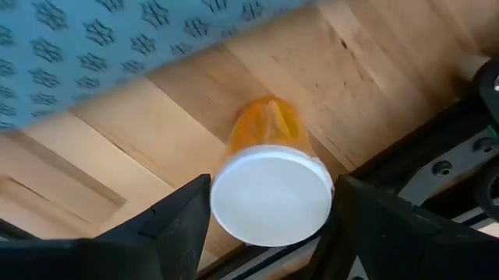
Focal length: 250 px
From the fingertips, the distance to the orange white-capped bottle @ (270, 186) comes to 1.7 centimetres.
